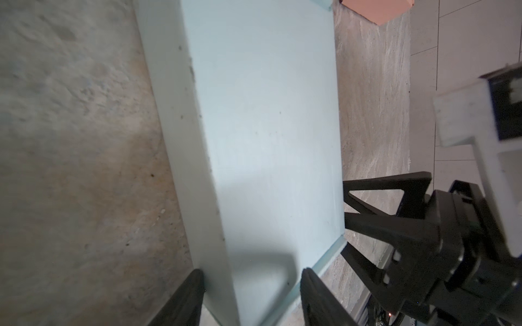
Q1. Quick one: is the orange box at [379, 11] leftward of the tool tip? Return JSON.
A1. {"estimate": false}

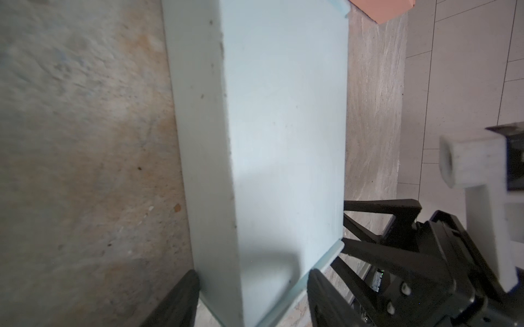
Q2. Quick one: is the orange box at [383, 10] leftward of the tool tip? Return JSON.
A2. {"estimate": false}

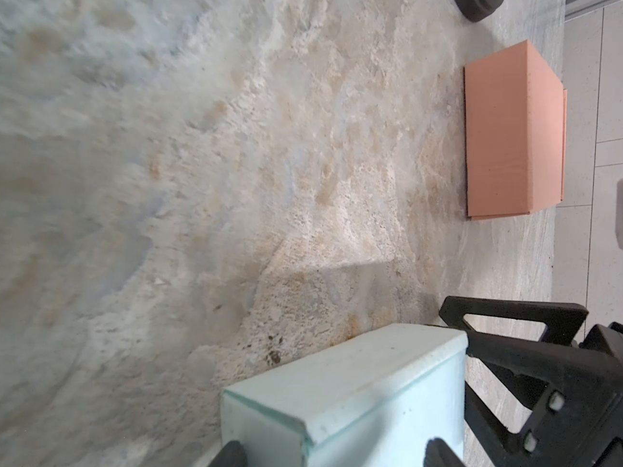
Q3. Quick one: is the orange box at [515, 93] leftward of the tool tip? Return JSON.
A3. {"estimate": false}

